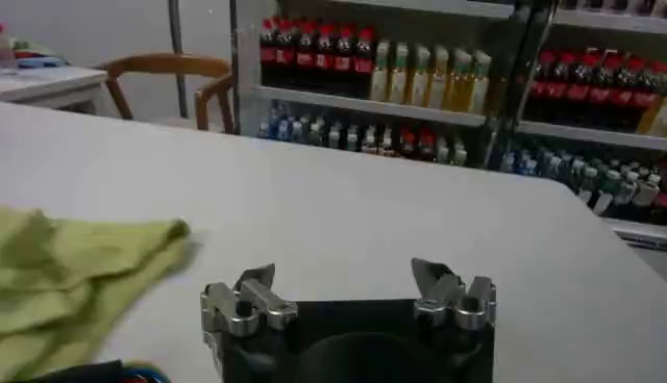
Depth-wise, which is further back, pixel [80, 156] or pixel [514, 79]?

pixel [514, 79]

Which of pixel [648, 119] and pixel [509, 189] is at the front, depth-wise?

pixel [509, 189]

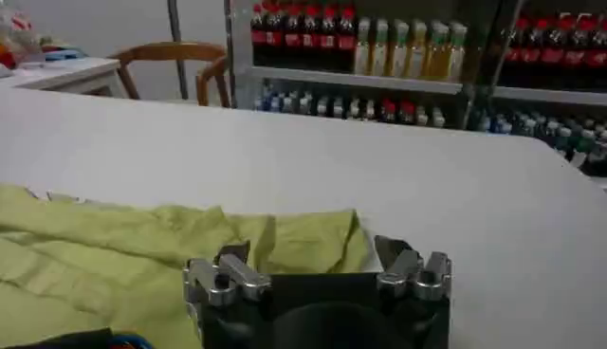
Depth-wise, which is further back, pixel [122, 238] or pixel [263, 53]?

pixel [263, 53]

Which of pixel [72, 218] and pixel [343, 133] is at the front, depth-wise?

pixel [72, 218]

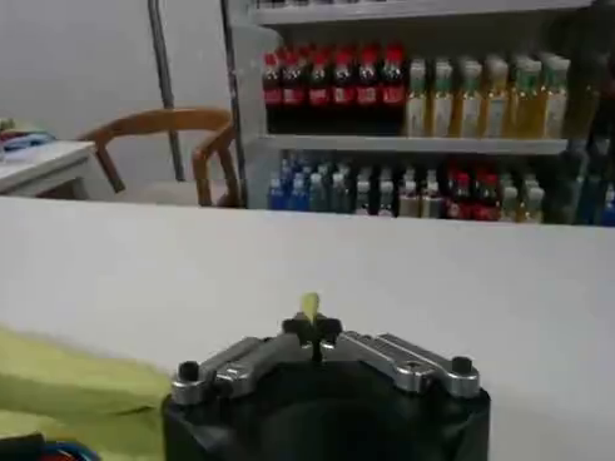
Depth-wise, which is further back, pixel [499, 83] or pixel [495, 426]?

pixel [499, 83]

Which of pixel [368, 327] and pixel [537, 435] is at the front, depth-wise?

pixel [537, 435]

